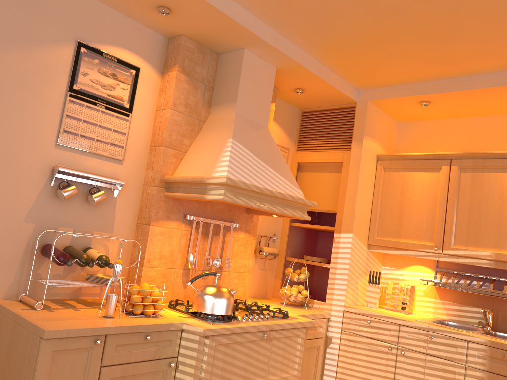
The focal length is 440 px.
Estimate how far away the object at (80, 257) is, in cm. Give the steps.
Edges: (68, 245), (90, 267)
Actual size ≈ 16.7 cm
Size in pixels = sqrt((90 - 68)^2 + (267 - 245)^2) = 31 px
Depth = focal length * actual size / size in pixels = 440 * 16.7 / 31 = 237.0 cm
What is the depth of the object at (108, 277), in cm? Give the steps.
Edges: (85, 276), (125, 277)
Actual size ≈ 22.3 cm
Size in pixels = sqrt((125 - 85)^2 + (277 - 276)^2) = 40 px
Depth = focal length * actual size / size in pixels = 440 * 22.3 / 40 = 245.3 cm
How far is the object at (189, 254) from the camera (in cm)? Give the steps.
Edges: (193, 220), (190, 268)
Actual size ≈ 32.0 cm
Size in pixels = sqrt((193 - 190)^2 + (268 - 220)^2) = 48 px
Depth = focal length * actual size / size in pixels = 440 * 32.0 / 48 = 293.3 cm
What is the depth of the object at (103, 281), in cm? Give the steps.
Edges: (85, 279), (125, 283)
Actual size ≈ 22.7 cm
Size in pixels = sqrt((125 - 85)^2 + (283 - 279)^2) = 40 px
Depth = focal length * actual size / size in pixels = 440 * 22.7 / 40 = 249.7 cm
